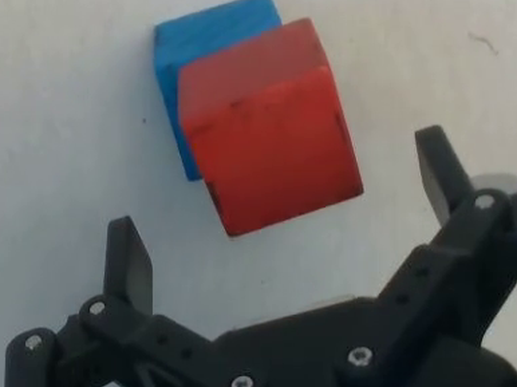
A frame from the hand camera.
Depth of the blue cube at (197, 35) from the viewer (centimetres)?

I'd estimate 31.1 cm.

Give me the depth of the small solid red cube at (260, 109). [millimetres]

Around 248 mm.

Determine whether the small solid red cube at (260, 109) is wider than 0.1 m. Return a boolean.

False

